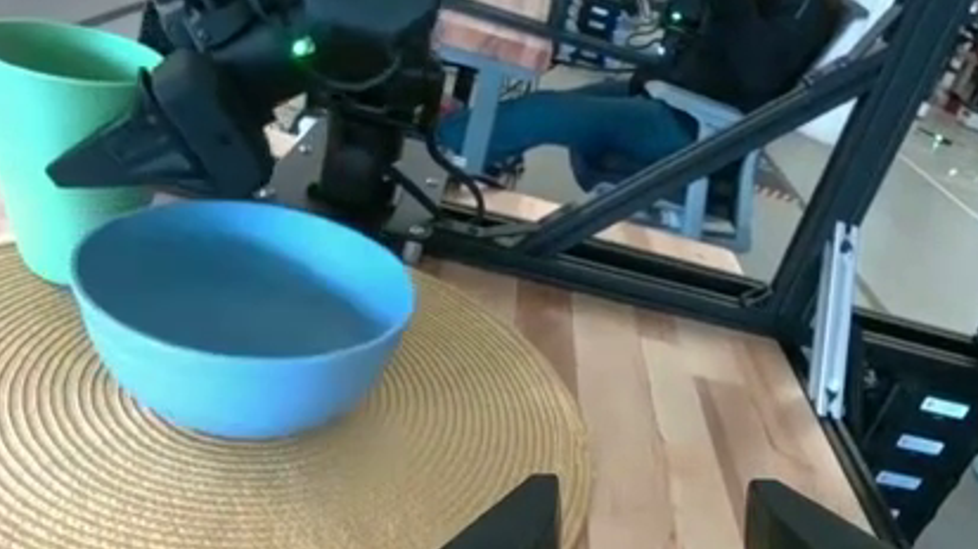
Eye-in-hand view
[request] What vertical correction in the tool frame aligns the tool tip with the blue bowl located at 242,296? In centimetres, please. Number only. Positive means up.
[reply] -4.0
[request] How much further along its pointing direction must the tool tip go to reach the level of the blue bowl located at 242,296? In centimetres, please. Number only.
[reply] 30.6
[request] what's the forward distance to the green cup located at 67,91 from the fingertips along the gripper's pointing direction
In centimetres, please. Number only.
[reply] 28.1
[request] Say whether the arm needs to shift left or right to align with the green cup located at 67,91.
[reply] left
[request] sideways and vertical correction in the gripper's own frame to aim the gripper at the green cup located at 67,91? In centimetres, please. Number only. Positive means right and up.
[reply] [-25.8, 6.4]
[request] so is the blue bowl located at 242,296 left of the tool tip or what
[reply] Yes.
